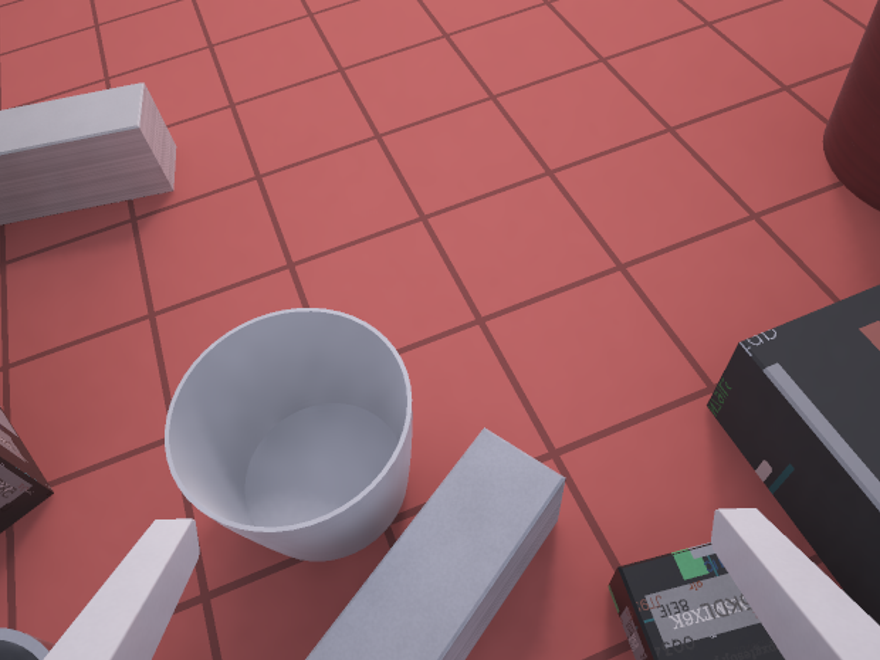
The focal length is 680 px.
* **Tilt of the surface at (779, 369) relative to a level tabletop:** 1°
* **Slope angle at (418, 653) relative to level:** 0°
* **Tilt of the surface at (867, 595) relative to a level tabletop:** 90°
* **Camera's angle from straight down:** 35°
